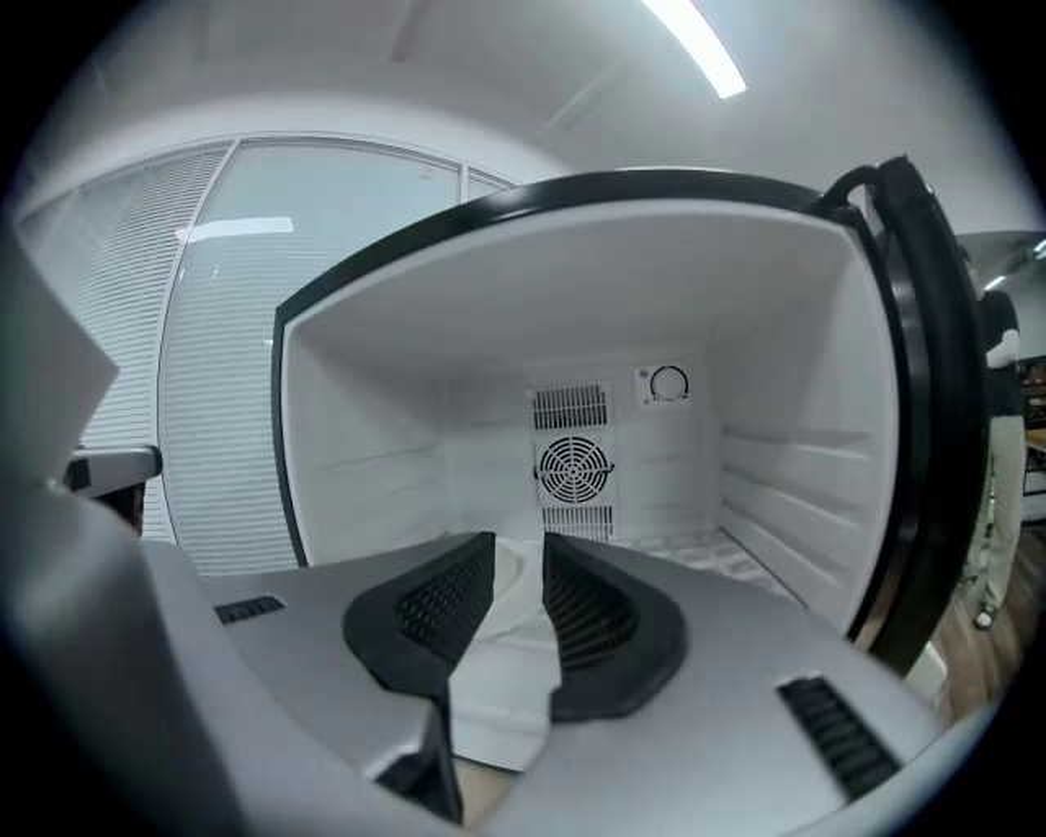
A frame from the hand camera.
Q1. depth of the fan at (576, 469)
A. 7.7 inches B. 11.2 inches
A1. B. 11.2 inches

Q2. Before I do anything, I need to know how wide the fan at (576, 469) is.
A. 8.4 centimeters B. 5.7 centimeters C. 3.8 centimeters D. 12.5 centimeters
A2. A. 8.4 centimeters

